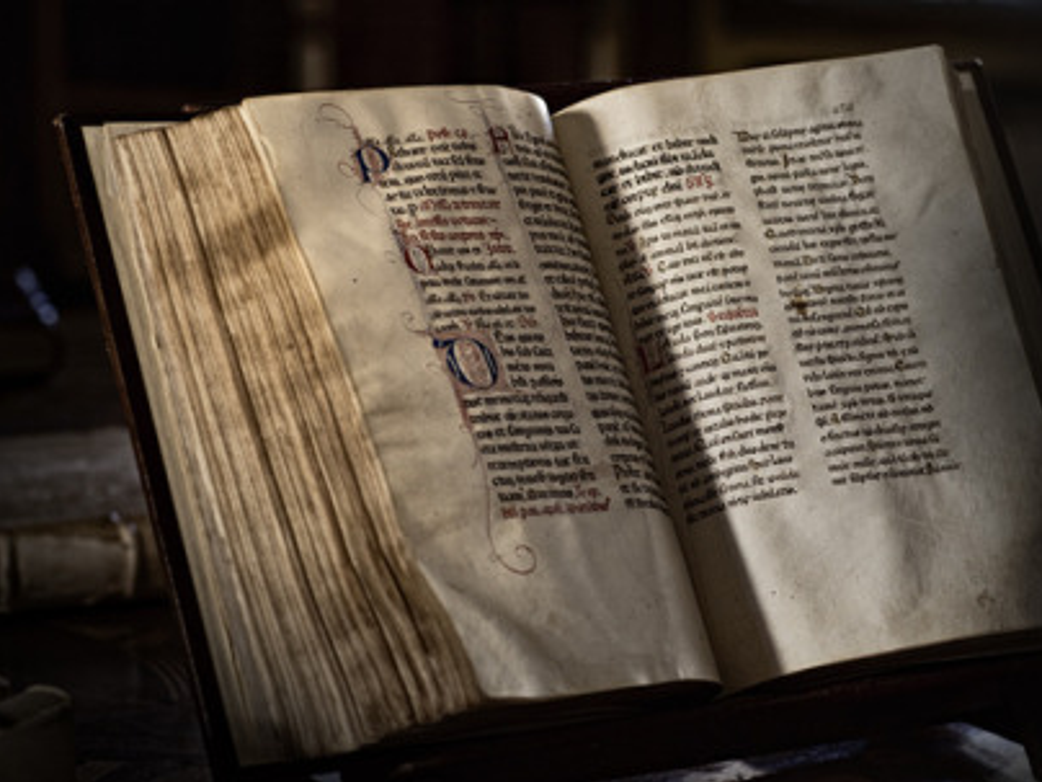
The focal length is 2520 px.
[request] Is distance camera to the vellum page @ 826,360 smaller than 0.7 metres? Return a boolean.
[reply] false
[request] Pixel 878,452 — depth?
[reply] 1.22 metres
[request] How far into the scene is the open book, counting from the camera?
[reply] 1.20 metres
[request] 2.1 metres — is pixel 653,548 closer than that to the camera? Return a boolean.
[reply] true
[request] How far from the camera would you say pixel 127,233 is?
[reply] 1.19 metres
